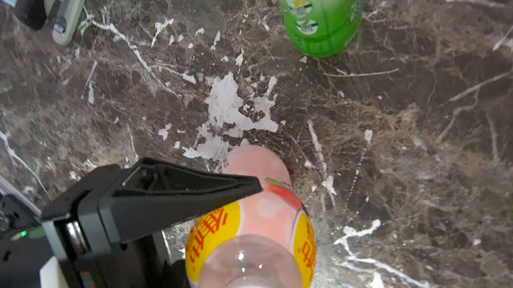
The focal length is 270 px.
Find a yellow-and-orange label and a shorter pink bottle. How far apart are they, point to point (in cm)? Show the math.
Yellow-and-orange label: at (217, 226), depth ≈ 13.3 cm
Shorter pink bottle: at (252, 243), depth ≈ 12.4 cm
Gap in the image plane ≈ 1.8 cm
Depth gap = 13.3 − 12.4 = 0.9 cm
Distance = √(gap in the image plane² + depth gap²) = √(1.8² + 0.9²) = 2.0 cm
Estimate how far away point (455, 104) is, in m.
0.235
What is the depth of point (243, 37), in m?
0.301
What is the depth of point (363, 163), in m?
0.262
